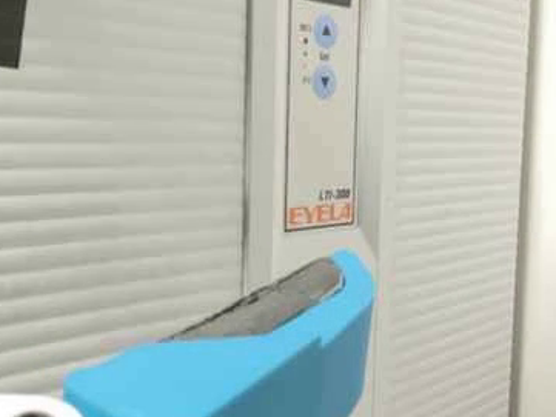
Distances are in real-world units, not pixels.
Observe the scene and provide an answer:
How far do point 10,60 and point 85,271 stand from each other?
0.042 m

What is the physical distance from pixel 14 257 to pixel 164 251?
3.0 centimetres

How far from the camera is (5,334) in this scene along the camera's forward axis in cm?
12.5

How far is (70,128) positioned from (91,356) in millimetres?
45

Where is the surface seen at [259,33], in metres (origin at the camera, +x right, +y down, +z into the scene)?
(-0.004, -0.038, 0.150)

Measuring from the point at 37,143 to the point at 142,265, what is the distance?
0.107 feet

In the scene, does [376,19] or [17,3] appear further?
[376,19]

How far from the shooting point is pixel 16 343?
127 millimetres

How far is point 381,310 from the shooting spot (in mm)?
183

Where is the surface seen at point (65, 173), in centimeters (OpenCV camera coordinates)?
(-4.0, -0.7, 12.9)

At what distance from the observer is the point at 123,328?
0.459 feet

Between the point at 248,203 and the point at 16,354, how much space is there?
0.187 feet

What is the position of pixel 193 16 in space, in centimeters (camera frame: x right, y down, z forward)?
(-1.7, -4.0, 14.1)

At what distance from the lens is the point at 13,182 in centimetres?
12.3

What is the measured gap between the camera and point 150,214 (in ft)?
0.460

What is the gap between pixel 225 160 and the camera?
0.489 ft

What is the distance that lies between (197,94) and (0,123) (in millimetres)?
41

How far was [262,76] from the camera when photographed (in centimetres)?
15.2

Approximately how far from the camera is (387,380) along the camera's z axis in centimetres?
18.9
